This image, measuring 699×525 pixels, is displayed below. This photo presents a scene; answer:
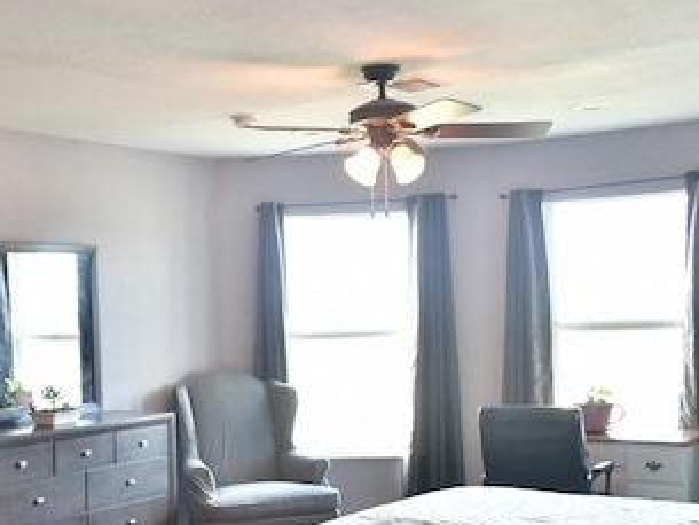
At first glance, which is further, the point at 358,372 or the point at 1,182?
the point at 358,372

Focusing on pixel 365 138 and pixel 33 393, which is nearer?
pixel 365 138

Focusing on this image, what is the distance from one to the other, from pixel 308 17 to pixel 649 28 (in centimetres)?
120

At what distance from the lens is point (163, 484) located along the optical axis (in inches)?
207

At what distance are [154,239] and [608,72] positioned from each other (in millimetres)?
2663

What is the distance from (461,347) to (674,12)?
2.87 meters

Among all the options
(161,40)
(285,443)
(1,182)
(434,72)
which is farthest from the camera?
(285,443)

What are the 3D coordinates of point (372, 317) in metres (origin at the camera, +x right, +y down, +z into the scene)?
(0.13, 0.33, 6.31)

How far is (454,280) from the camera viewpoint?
616 centimetres

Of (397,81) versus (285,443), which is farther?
(285,443)

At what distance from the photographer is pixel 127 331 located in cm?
568

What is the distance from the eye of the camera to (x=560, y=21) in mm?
3612

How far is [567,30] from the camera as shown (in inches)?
147

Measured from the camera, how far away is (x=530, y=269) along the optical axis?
5928 mm

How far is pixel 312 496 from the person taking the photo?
17.4ft

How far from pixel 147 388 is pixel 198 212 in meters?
1.12

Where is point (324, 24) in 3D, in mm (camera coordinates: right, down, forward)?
(-85, -756, 3437)

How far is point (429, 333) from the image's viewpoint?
6033 mm

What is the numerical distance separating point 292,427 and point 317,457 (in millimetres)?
260

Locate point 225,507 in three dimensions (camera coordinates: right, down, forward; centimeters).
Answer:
(-60, 120, 513)

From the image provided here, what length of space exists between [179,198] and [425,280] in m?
1.48

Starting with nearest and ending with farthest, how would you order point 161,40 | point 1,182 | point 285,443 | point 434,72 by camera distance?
point 161,40, point 434,72, point 1,182, point 285,443

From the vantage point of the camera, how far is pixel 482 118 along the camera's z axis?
209 inches
